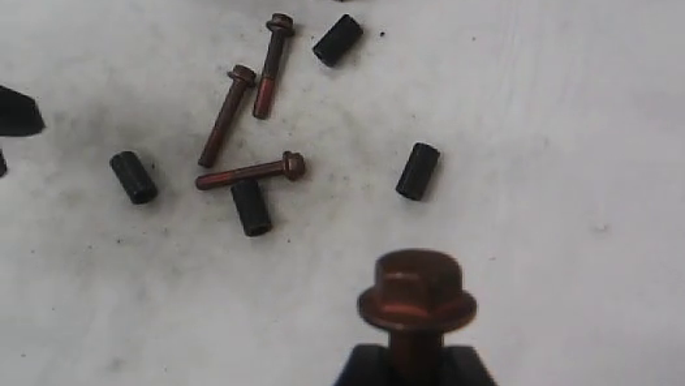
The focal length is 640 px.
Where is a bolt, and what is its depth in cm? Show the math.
Position in the image: (281, 26)
Opposite edges: (266, 118), (282, 15)
Span in pixels = √((282 - 266)² + (118 - 15)²) = 104 px
Real span ≈ 7.2 cm
Distance from the camera = focal length · real span / span in pixels = 640 · 7.2 / 104 = 44.3 cm
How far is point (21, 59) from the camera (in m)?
0.479
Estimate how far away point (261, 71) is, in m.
0.449
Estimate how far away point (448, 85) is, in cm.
42.8
